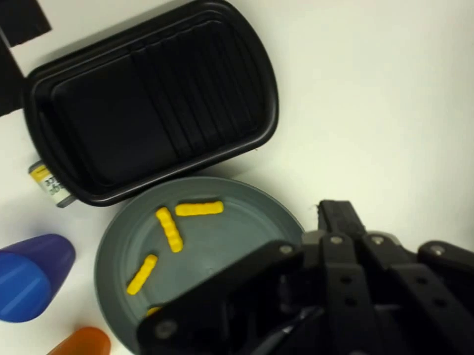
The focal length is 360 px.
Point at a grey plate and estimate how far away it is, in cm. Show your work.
Pixel: (222, 235)
Opposite edges: (99, 300), (262, 191)
Size in pixels = sqrt((262 - 99)**2 + (300 - 191)**2) = 196 px
Real size ~ 22.6 cm
Distance from the camera = focal length * real size / size in pixels = 360 * 22.6 / 196 = 41.5 cm
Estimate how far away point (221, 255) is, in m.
0.434
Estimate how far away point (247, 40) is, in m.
0.357
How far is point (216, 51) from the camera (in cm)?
38.2
